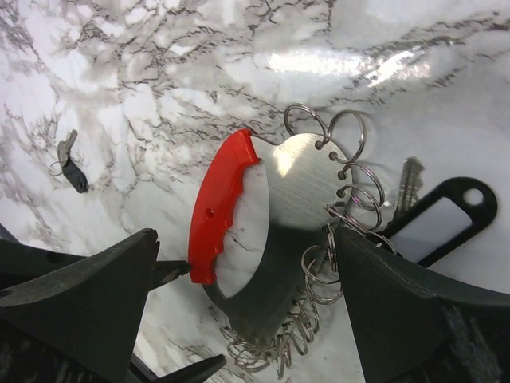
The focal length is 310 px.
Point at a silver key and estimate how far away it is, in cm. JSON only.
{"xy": [411, 183], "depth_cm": 12.7}
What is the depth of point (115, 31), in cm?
22.3
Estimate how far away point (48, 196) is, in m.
0.38
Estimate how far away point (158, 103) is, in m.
0.21
